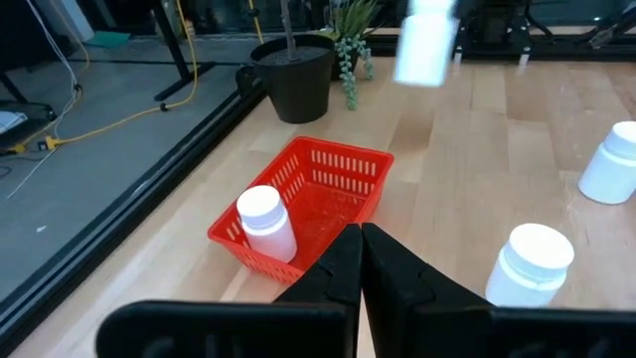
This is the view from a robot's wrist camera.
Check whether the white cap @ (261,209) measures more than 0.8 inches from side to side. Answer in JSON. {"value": true}
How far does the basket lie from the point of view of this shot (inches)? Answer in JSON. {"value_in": 14.2}
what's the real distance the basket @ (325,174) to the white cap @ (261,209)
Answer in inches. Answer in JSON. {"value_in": 4.8}
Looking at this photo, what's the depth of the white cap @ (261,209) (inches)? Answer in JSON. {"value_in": 10.0}
